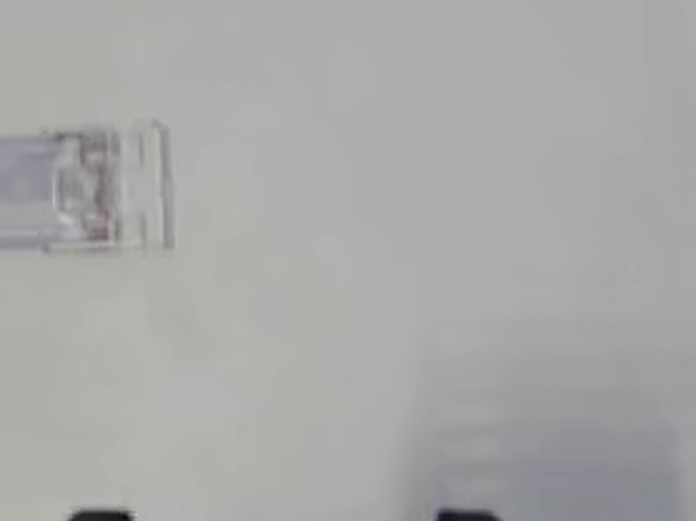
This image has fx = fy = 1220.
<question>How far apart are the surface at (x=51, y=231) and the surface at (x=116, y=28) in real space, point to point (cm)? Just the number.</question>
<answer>6.8</answer>
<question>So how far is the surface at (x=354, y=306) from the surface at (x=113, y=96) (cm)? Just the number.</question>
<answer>9.8</answer>
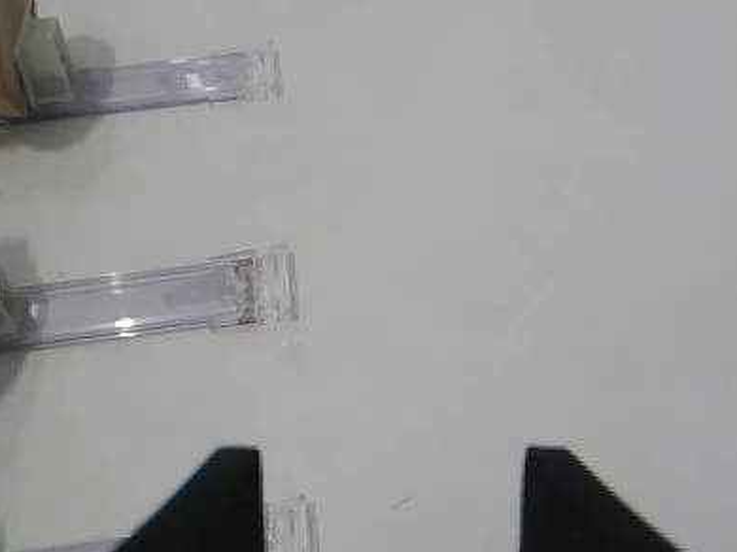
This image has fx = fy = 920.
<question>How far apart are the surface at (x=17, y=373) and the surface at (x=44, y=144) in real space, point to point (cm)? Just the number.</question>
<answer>14.2</answer>
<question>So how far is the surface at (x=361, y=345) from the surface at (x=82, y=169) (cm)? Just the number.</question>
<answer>17.9</answer>
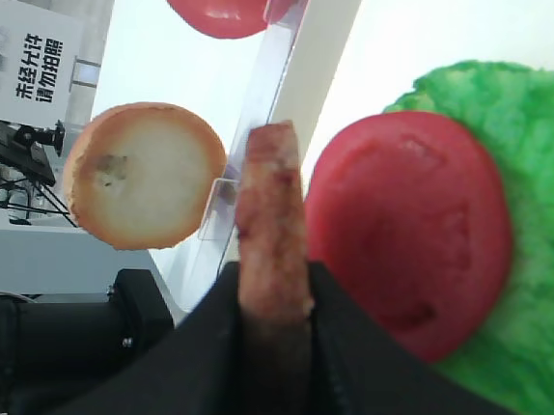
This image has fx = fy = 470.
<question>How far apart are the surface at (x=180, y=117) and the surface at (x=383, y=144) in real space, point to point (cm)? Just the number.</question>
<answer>15.7</answer>
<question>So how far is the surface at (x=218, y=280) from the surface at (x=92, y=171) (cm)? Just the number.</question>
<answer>18.8</answer>
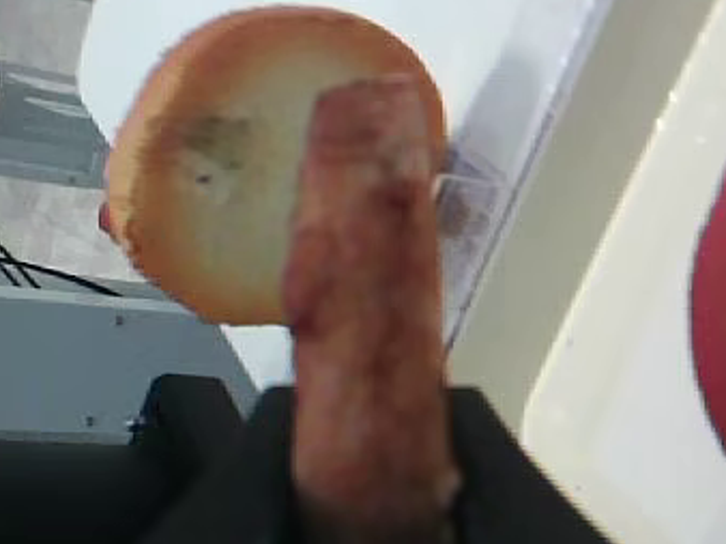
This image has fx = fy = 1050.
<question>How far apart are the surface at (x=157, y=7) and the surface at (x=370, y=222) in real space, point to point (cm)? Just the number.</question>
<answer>51.3</answer>
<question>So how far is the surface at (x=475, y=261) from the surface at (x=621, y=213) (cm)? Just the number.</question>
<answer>4.2</answer>
